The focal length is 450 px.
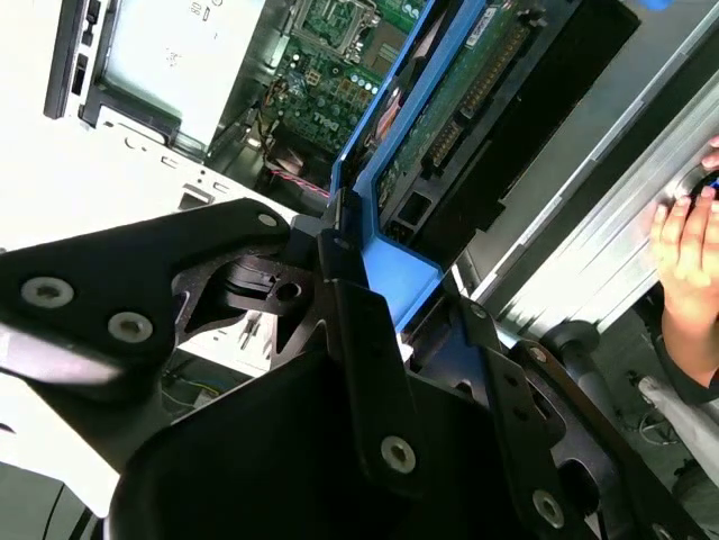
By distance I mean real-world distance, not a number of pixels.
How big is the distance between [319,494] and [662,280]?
0.58m

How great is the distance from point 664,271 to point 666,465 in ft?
5.31

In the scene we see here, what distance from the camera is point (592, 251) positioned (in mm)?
531

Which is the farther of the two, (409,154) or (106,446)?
(409,154)

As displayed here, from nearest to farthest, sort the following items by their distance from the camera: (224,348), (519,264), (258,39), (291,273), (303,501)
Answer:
(303,501) < (291,273) < (258,39) < (519,264) < (224,348)

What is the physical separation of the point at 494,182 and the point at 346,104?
0.34 meters

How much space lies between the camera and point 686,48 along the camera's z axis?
10.49 inches

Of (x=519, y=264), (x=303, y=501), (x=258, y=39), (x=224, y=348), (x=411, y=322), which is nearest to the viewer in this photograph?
(x=303, y=501)

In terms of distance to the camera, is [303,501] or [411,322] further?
[411,322]

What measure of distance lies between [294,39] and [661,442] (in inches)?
80.65

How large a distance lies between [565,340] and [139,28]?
57.2 centimetres

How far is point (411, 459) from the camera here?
67 millimetres

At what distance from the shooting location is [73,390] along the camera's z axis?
65 millimetres

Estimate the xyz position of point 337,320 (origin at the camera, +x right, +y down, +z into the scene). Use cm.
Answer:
(-0.4, 1.0, 8.8)

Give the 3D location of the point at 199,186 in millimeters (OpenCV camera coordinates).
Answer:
(-111, -57, 310)

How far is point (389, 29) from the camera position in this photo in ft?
1.29

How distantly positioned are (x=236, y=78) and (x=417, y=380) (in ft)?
0.88

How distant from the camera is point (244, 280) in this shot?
10.9 cm

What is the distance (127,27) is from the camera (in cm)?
27.1

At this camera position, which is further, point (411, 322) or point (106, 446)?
point (411, 322)

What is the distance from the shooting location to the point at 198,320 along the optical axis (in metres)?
0.10

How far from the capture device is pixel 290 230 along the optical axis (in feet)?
0.40

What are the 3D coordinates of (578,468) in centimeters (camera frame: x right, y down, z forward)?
(5.1, 4.7, 10.2)
